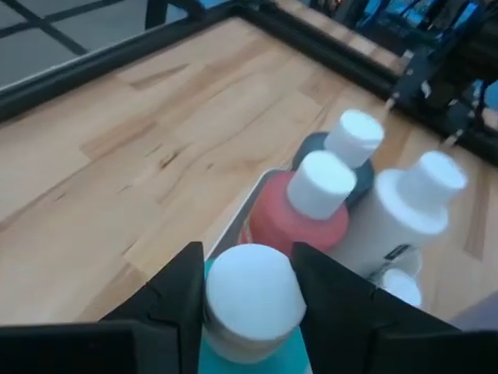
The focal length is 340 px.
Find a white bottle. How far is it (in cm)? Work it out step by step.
Pixel: (399, 216)
Edge pixels: (369, 193), (434, 237)
Size in pixels = sqrt((434 - 369)**2 + (237 - 193)**2) = 78 px
Real size ~ 4.4 cm
Depth = focal length * real size / size in pixels = 340 * 4.4 / 78 = 19.2 cm
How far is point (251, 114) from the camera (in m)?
0.450
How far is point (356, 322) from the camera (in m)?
0.069
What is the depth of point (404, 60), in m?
0.650
